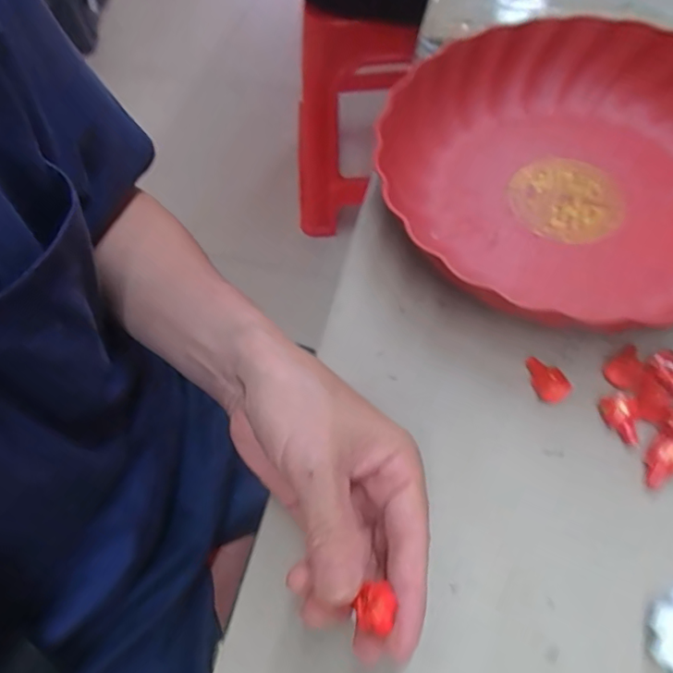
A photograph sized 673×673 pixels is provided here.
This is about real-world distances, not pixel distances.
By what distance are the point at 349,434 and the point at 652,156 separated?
0.30 metres

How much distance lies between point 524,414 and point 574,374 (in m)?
0.04

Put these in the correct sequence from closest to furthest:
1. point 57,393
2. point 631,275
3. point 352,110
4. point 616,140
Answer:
point 57,393, point 631,275, point 616,140, point 352,110

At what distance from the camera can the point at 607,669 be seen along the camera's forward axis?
0.23 m

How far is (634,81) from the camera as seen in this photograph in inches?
14.84

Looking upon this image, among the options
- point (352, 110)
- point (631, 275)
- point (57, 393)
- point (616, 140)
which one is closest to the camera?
point (57, 393)

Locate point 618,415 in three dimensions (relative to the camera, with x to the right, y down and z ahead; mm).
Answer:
(145, 41, 279)

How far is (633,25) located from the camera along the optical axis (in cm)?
35.6

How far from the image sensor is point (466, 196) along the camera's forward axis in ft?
1.20

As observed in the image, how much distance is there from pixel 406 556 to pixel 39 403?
0.18m

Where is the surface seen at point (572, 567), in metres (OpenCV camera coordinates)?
(0.111, 0.109, 0.256)

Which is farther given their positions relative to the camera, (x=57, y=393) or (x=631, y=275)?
(x=631, y=275)

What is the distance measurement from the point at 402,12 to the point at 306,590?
2.454 feet

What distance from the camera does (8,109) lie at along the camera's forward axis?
0.762ft

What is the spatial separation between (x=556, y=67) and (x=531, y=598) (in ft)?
1.14

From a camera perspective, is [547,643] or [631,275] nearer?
[547,643]

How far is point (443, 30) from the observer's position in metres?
0.45

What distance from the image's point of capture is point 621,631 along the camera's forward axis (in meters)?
0.24

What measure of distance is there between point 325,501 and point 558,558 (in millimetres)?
128

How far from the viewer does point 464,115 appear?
1.294 feet

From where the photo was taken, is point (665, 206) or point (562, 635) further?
point (665, 206)

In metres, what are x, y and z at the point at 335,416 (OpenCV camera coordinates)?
(-0.001, 0.034, 0.228)

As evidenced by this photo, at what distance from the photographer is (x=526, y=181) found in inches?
14.44
